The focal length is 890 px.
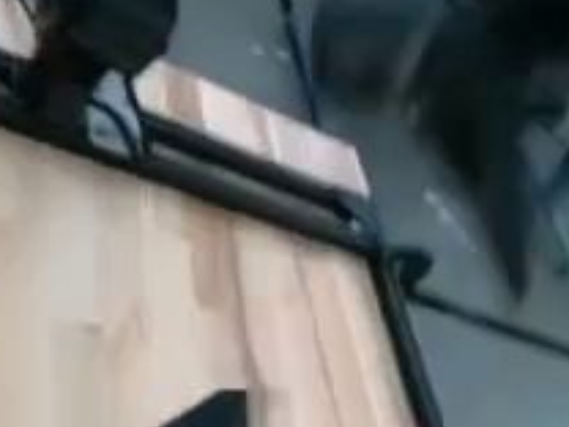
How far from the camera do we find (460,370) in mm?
2378

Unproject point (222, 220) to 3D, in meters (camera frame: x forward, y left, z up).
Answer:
(0.822, 0.055, -0.007)

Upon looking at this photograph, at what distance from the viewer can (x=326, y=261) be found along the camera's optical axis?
0.885 metres

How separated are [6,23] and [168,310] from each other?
30.4cm

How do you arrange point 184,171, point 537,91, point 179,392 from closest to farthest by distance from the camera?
point 537,91 → point 179,392 → point 184,171

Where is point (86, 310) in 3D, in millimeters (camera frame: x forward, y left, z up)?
(652, 142, -71)

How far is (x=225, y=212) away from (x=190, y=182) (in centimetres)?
4.7

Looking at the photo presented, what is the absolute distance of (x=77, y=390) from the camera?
603 millimetres

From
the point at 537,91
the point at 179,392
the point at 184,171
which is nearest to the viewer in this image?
the point at 537,91

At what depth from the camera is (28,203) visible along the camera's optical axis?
0.686 m

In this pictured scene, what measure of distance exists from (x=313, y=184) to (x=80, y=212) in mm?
285

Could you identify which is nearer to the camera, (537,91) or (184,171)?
(537,91)

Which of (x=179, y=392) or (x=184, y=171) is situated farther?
(x=184, y=171)

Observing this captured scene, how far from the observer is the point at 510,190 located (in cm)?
28.2

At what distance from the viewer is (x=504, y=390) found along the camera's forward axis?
8.061ft

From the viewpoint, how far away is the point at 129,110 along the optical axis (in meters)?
0.780

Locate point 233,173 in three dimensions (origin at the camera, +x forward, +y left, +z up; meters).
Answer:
(0.862, 0.047, 0.037)

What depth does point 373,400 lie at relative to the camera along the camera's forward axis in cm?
78.8

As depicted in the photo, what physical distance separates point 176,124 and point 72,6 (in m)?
0.191

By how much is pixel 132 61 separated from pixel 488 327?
83.37 inches

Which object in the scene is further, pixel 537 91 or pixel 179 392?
pixel 179 392

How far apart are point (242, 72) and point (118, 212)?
77.36 inches

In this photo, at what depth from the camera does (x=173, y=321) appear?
700 mm
